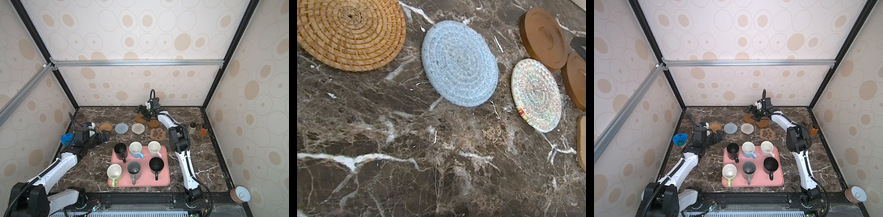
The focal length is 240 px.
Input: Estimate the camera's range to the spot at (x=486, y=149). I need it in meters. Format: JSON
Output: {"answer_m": 0.284}
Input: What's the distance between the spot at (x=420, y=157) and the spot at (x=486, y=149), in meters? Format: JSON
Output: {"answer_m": 0.084}
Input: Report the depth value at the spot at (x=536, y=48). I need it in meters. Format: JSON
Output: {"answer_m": 0.362}
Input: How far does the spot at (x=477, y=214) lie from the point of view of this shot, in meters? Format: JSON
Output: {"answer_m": 0.259}
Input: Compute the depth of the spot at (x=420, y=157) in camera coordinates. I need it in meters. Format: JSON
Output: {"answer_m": 0.245}
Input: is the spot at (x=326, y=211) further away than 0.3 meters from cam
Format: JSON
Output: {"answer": false}
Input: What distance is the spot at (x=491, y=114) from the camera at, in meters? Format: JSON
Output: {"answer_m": 0.300}
